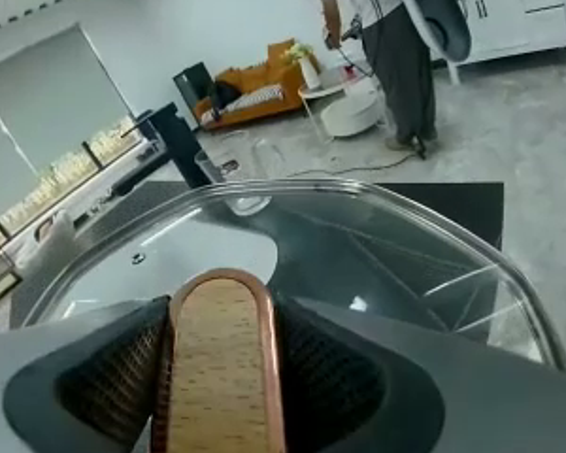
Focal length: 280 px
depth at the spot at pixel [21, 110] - 256 centimetres
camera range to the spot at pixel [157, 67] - 371 centimetres
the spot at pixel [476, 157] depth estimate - 135 centimetres
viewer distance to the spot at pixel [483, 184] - 26 centimetres
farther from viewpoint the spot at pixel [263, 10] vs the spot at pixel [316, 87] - the spot at pixel [263, 10]
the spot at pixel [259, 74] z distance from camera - 304 centimetres
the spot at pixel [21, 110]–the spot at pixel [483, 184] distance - 449 centimetres
